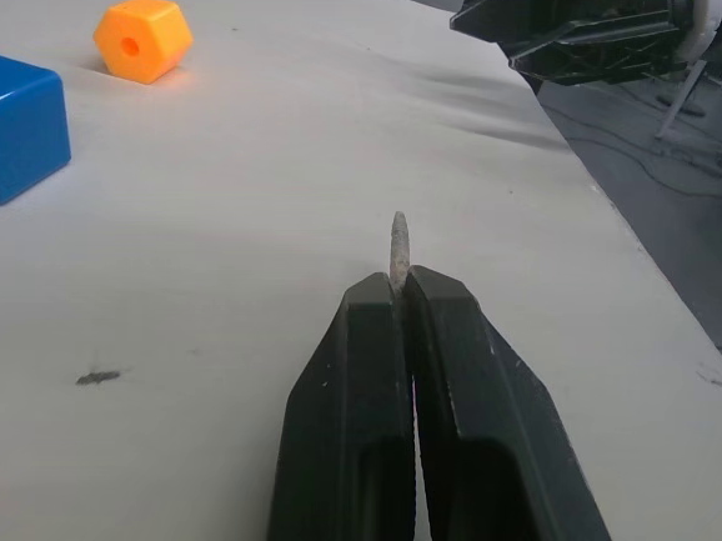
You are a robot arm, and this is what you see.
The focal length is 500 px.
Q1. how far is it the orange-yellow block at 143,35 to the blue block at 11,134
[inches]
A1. Somewhere around 4 in.

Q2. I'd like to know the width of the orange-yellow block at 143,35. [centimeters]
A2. Approximately 4 cm.

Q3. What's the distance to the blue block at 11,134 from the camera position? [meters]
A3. 0.13 m or so.

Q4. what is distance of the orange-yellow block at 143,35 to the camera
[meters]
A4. Looks like 0.20 m.

